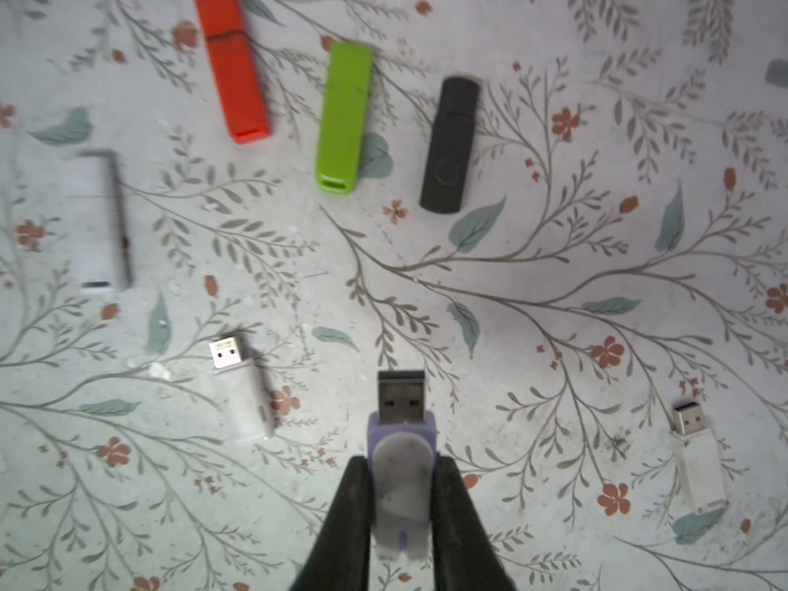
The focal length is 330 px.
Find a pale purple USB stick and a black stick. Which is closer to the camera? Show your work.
Pale purple USB stick: at (402, 440), depth ≈ 8.5 cm
Black stick: at (448, 146), depth ≈ 14.6 cm
Depths: 8.5 < 14.6
Answer: pale purple USB stick
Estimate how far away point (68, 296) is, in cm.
15.6
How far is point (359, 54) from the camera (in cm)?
14.1
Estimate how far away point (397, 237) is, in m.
0.159
